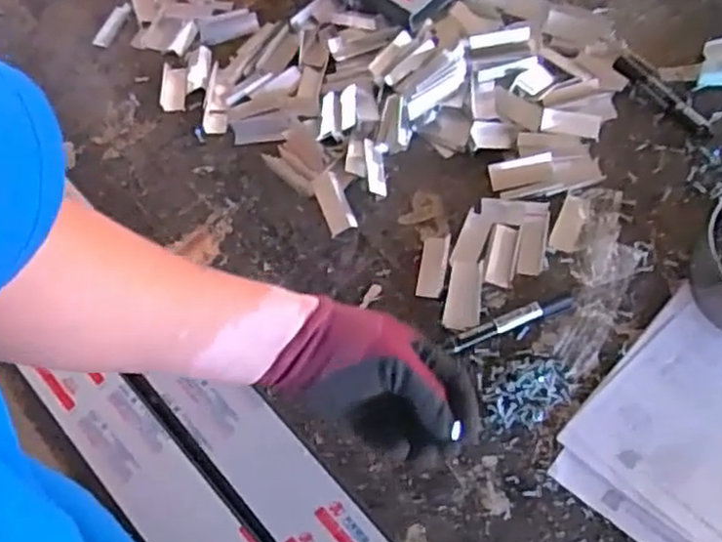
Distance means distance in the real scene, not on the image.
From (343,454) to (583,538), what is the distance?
0.23 metres

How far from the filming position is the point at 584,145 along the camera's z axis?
794 mm

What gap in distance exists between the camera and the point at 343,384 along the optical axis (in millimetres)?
513

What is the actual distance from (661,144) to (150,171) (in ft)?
1.95

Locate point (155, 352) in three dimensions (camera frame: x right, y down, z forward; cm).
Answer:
(-13.2, 5.2, 46.0)

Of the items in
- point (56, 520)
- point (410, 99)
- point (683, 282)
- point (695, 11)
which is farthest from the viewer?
point (695, 11)

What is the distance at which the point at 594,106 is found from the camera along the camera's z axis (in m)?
0.81

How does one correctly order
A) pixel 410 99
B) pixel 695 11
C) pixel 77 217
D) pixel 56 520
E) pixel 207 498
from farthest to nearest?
pixel 695 11 → pixel 410 99 → pixel 207 498 → pixel 77 217 → pixel 56 520

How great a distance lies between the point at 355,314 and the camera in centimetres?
52.3

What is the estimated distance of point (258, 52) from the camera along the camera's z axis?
90.8 cm

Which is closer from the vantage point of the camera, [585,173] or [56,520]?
[56,520]

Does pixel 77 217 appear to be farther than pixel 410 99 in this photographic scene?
No

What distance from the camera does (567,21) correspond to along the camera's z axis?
88.9cm

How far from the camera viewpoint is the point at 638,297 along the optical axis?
28.39 inches

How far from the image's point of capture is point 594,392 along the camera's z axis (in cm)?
67.7

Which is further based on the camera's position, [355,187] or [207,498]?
[355,187]

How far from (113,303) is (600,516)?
458 millimetres

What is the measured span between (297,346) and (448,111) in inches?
16.70

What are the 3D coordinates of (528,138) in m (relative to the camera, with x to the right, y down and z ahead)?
(0.188, -0.149, 0.799)

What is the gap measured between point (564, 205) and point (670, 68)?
22.7cm

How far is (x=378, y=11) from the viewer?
34.79 inches

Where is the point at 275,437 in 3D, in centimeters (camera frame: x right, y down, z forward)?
(-8.0, 15.5, 66.5)

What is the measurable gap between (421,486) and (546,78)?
1.573 ft
